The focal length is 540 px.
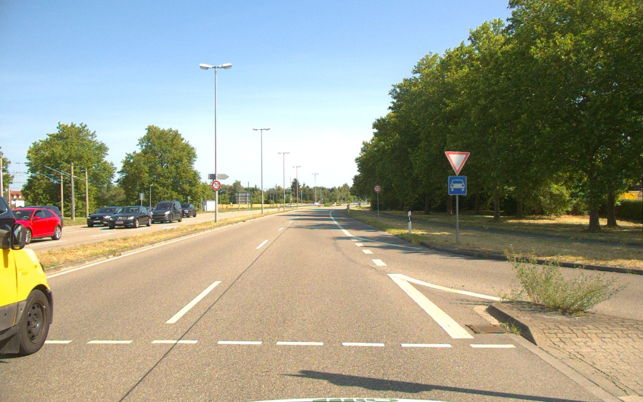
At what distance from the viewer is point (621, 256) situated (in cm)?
1368

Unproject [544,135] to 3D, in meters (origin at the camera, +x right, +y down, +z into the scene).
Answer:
(11.85, -3.23, 29.45)

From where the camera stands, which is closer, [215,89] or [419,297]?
[419,297]

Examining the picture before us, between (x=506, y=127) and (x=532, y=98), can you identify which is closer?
(x=532, y=98)

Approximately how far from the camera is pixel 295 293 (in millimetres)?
9115

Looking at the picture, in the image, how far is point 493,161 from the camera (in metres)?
31.6

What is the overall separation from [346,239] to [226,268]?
10.7 m

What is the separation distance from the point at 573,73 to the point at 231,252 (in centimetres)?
2133

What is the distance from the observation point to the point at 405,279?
10863mm

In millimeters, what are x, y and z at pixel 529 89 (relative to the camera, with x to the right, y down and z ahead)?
(13055, -6643, 34779)

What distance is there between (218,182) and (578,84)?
22.6m

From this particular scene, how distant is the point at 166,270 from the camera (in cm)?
1232

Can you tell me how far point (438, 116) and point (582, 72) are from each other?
1788 centimetres

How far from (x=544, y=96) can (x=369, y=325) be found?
25.7 meters

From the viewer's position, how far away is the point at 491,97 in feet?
103

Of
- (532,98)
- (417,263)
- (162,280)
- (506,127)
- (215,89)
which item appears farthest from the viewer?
(215,89)

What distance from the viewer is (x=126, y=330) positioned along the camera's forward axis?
6.51 m

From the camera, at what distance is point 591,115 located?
26929 mm

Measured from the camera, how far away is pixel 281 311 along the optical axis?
7688 millimetres

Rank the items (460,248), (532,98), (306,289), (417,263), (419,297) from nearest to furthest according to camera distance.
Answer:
(419,297)
(306,289)
(417,263)
(460,248)
(532,98)

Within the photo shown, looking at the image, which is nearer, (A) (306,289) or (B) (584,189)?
(A) (306,289)

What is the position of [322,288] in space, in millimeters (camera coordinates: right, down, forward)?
(-82, 1545, 9598)

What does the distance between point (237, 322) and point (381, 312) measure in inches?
81.6
